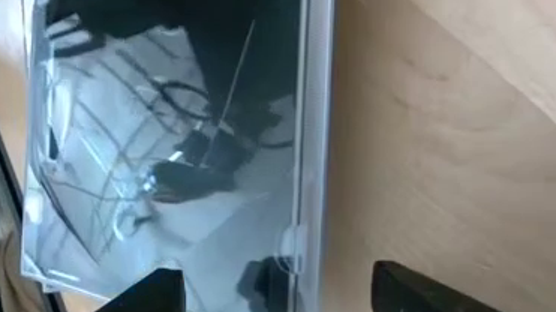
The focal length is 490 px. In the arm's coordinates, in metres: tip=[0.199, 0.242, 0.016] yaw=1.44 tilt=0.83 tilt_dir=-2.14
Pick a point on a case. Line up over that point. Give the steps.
Case: pixel (180, 11)
Going straight down, the gripper lands at: (347, 263)
Gap right in the image ≈ -0.040 m
Gap up in the image ≈ 0.069 m
Image right, in the arm's axes = (cos(yaw), sin(yaw)) = (cos(1.44), sin(1.44)) = (0.130, 0.991)
Image up, in the arm's axes = (-sin(yaw), cos(yaw)) = (-0.991, 0.130)
Move = gap right × image right + gap up × image up = -0.040 × (0.130, 0.991) + 0.069 × (-0.991, 0.130) = (-0.074, -0.031) m
Target = tip + move = (0.199, 0.242) + (-0.074, -0.031) = (0.125, 0.211) m
Distance to move = √((-0.074)² + (-0.031)²) = 0.080 m
Lined up to begin with (within 0.02 m)? 0.080 ≥ 0.02, so no
